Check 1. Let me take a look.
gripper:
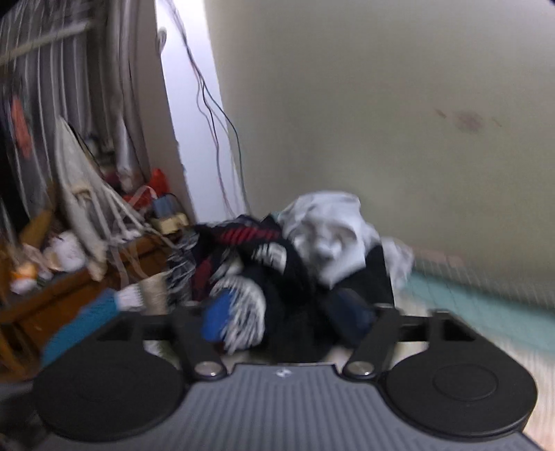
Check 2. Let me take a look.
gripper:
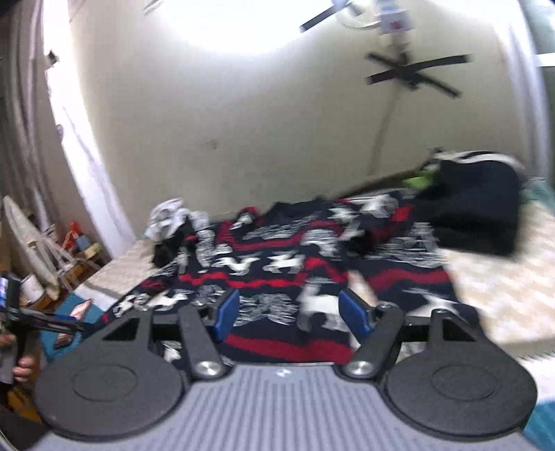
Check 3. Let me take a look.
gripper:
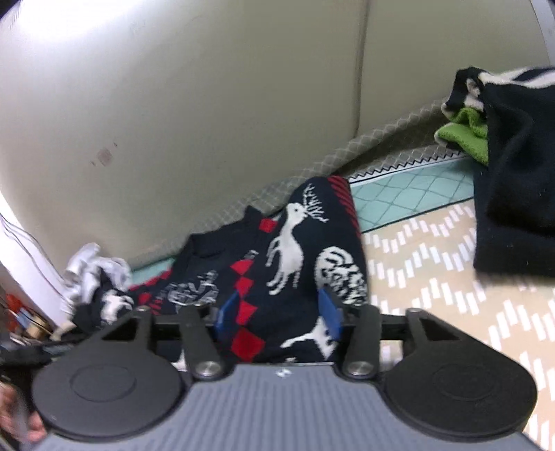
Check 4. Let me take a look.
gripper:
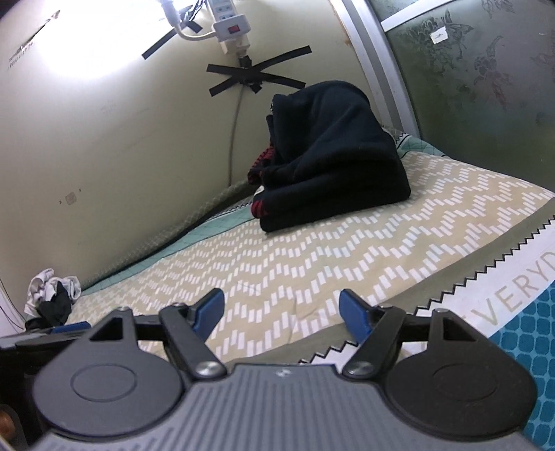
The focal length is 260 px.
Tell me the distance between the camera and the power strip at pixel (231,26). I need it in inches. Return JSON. {"estimate_in": 14.5}
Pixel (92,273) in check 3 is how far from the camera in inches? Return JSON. {"estimate_in": 14.9}
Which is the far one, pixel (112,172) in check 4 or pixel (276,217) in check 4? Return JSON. {"estimate": "pixel (112,172) in check 4"}
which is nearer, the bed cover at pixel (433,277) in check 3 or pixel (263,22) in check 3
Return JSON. {"estimate": "bed cover at pixel (433,277) in check 3"}
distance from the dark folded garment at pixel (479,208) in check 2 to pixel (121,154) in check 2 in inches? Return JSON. {"estimate_in": 41.0}
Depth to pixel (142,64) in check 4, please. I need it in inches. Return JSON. {"estimate_in": 16.1}
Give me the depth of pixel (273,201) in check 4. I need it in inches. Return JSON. {"estimate_in": 12.2}
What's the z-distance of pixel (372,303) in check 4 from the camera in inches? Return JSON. {"estimate_in": 6.1}
